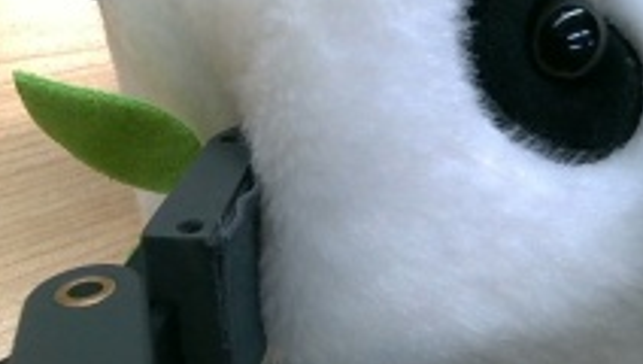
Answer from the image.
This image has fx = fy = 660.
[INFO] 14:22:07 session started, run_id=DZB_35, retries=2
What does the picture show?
A close-up of a white plush toy with a black eye patch, next to a dark gripper and a green leaf shape, with a light wood-grain surface behind.
Distance of the panda plush near column 432, row 101 from camera < 3.5 centimetres?
Nope
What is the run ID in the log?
The run ID is DZB_35.
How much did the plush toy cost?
Can't tell from the photo.
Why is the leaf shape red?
The leaf shape is green, not red.
How far away does the point at column 529, row 43 sit from the point where this was shot (centimeters)?
The depth is 7.1 centimetres.
Range to the point at column 271, row 307 (centimeters)?
About 8.7 centimetres from the camera.
For this image, determine the depth of the point at column 592, row 189. Answer in centimeters.
The point at column 592, row 189 sits about 7.3 centimetres away.
